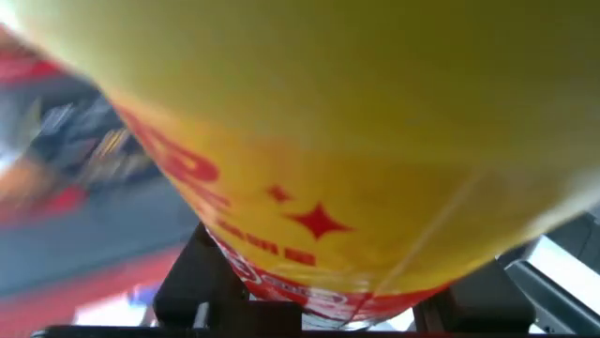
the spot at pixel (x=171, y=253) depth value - 29 centimetres
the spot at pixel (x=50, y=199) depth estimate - 28 centimetres
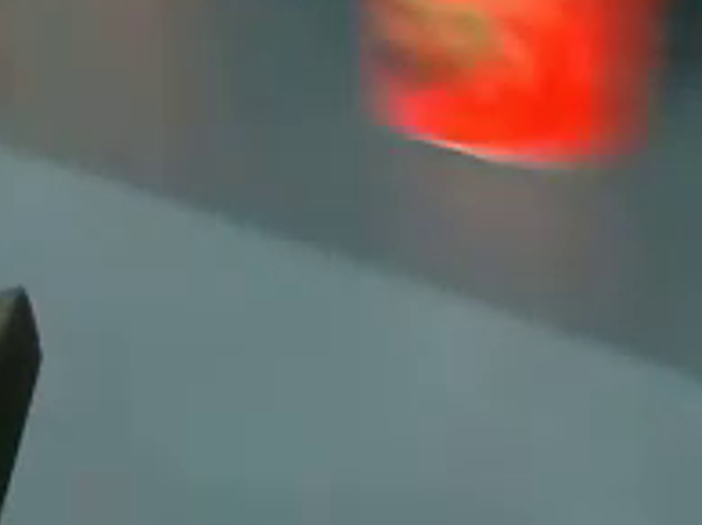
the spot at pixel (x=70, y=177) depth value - 33 centimetres
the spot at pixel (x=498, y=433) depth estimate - 26 centimetres
